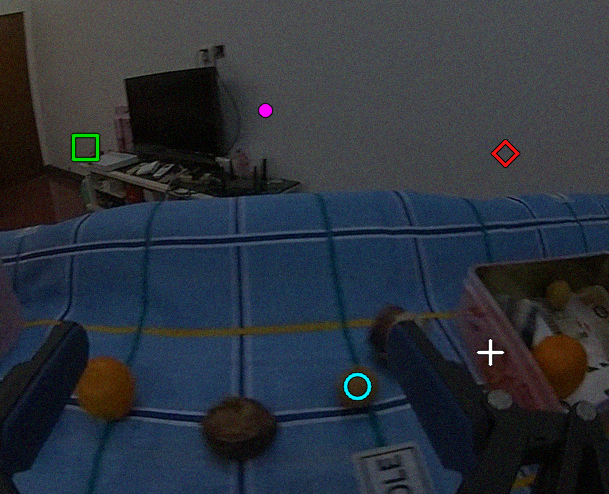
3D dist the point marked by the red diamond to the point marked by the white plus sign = 113 cm
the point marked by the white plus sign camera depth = 21 cm
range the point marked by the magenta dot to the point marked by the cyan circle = 156 cm
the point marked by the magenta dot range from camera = 157 cm
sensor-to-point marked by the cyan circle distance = 20 cm
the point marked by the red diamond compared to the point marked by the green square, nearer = the point marked by the red diamond
